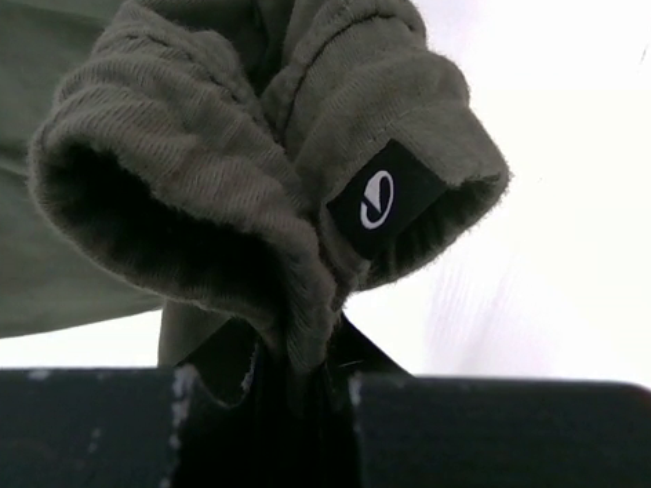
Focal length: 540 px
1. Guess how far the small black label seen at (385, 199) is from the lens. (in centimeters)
About 11.4cm.
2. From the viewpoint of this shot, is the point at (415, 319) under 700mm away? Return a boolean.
True
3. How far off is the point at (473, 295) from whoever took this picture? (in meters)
About 0.378m.
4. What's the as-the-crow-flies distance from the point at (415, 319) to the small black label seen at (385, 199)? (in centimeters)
About 27.3cm.
